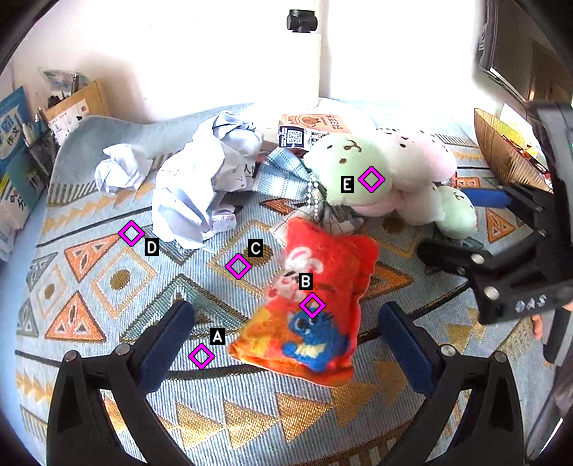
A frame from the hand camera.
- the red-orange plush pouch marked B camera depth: 0.096 metres
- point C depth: 0.142 metres
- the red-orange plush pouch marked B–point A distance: 0.070 metres
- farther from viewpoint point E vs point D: Point D
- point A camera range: 0.106 metres
